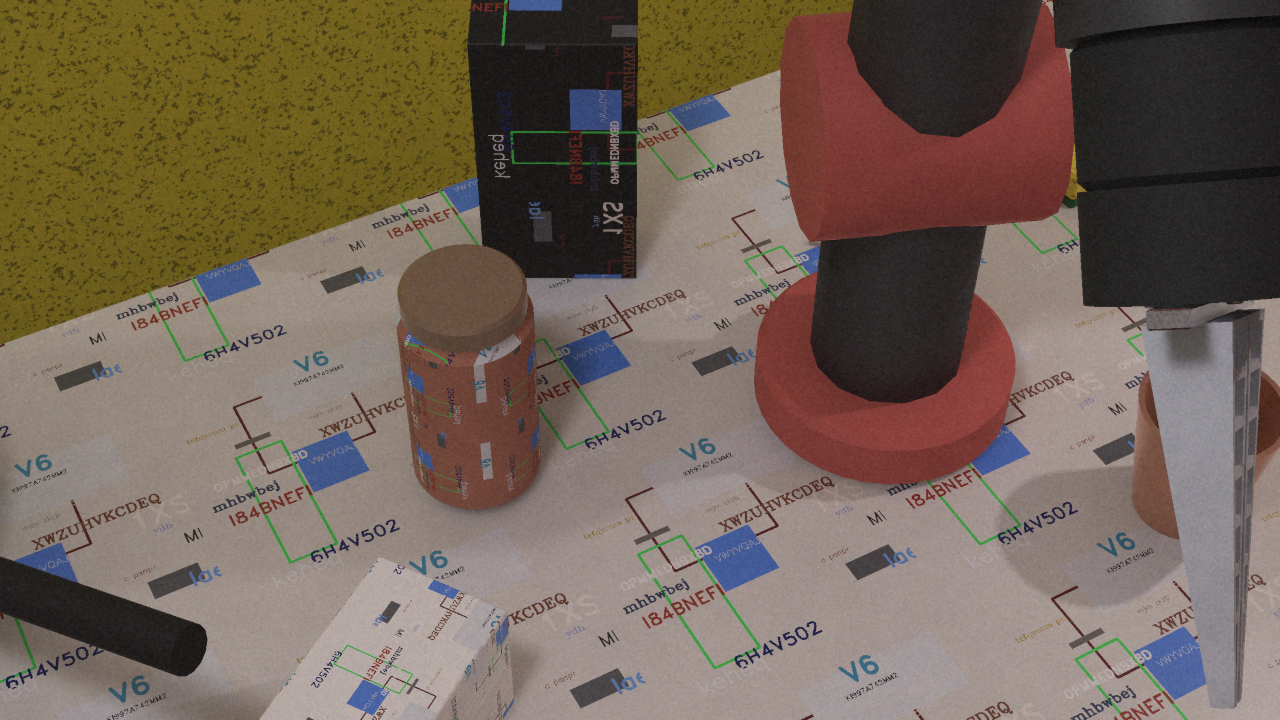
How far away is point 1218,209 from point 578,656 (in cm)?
45.8

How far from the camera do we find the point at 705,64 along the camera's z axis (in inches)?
66.95

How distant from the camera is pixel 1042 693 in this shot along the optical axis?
90.8 centimetres

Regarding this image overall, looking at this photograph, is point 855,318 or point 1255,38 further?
point 855,318

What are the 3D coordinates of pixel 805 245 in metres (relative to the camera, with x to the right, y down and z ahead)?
(0.097, -0.067, 1.114)

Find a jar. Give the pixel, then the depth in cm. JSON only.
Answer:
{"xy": [469, 375], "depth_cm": 89.8}

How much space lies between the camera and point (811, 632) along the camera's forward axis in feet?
3.053

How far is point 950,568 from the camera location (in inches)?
37.68

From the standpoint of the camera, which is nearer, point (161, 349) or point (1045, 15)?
point (1045, 15)

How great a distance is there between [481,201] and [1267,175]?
1.851 ft

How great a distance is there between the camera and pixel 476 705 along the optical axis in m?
0.853

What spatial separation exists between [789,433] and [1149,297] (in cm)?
44.4

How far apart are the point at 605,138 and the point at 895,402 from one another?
8.19 inches

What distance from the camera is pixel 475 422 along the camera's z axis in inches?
36.35

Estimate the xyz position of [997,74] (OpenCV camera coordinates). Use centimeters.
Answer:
(15.4, -12.3, 82.2)

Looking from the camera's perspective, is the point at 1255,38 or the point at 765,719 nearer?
the point at 1255,38

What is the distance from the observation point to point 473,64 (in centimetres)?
97.8

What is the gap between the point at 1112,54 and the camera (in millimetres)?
563
